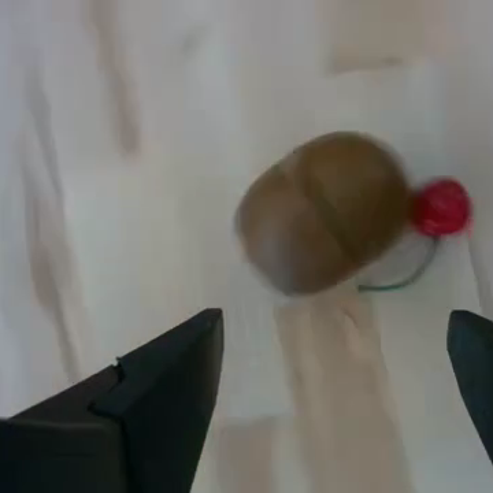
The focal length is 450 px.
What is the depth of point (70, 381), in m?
0.217
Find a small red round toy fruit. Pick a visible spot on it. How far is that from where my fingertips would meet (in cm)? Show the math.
Where the fingertips would meet: at (338, 328), depth ≈ 11.0 cm
Small red round toy fruit: at (444, 206), depth ≈ 17.0 cm
Forward = object depth - fingertip depth = 17.0 - 11.0 = 6.0 cm
Right of the fingertips ≈ 4.6 cm
Down from the fingertips ≈ -3.6 cm
Distance = sqrt(forward^2 + right^2 + down^2) = sqrt(6.0^2 + 4.6^2 + (-3.6)^2) = 8.4 cm
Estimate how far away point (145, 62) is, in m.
0.199
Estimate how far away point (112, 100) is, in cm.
20.6
